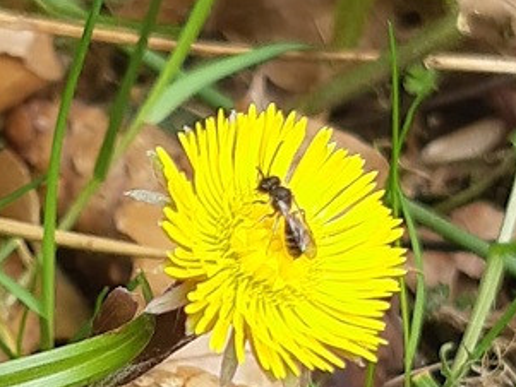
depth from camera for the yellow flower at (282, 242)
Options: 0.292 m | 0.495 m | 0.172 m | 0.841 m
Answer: 0.172 m
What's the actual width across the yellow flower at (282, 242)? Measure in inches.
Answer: 1.0 in
